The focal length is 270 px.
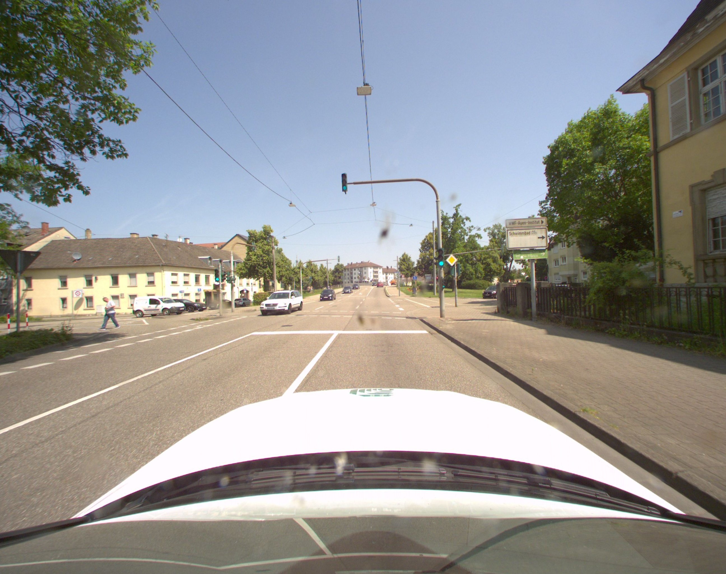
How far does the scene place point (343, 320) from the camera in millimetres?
12543

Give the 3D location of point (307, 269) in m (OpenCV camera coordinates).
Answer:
(-13.64, -3.49, 61.02)

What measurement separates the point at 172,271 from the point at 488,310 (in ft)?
133

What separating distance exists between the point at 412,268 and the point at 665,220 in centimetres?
6442

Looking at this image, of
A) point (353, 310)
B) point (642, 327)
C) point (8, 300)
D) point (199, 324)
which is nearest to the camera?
point (642, 327)

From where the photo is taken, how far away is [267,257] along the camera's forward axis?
39.8m

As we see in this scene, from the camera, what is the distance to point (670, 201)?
933cm

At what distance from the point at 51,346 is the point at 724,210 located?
20.7m

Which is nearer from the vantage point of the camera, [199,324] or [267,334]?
[267,334]

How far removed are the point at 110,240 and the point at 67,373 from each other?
48.3 metres

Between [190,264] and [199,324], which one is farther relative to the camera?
[190,264]

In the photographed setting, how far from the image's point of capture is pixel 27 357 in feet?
23.8

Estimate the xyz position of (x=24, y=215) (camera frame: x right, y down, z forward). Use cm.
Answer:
(-2410, -487, 1905)

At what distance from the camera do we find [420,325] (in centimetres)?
1079

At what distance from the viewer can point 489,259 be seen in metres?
71.7

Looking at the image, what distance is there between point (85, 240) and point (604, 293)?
195ft

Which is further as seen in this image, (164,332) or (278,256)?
(278,256)

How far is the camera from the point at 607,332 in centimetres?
729

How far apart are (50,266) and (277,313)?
4179 cm

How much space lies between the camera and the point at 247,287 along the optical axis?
54711 mm

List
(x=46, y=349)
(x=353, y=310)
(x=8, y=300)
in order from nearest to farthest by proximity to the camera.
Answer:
(x=46, y=349), (x=353, y=310), (x=8, y=300)

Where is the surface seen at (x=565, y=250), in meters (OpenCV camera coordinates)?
(33.34, -5.70, 45.78)

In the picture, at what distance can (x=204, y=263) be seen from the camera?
147 feet
